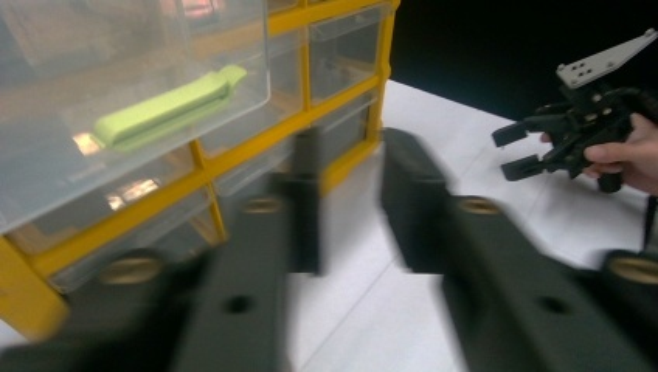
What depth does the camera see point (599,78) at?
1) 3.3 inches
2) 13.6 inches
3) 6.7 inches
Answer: 2)
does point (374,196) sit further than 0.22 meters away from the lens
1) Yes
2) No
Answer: 1)
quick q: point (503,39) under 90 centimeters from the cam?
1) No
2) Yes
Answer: 2)
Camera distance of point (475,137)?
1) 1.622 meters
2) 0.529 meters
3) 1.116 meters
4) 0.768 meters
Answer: 2)
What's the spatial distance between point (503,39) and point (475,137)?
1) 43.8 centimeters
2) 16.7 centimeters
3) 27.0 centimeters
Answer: 2)
